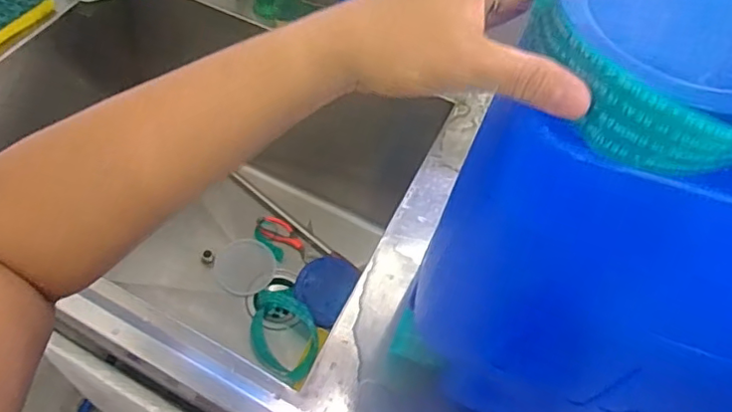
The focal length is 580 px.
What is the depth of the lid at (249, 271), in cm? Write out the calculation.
Opposite edges: (212, 268), (277, 267)
True size across the view ≈ 11.9 cm
Apparent size = √((277 − 212)² + (268 − 267)²) = 65 px
Depth = focal length × true size / apparent size = 580 × 11.9 / 65 = 106.2 cm
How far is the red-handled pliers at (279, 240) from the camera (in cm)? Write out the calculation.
Opposite edges: (261, 217), (302, 260)
True size across the view ≈ 11.5 cm
Apparent size = √((302 − 261)² + (260 − 217)²) = 59 px
Depth = focal length × true size / apparent size = 580 × 11.5 / 59 = 113.1 cm
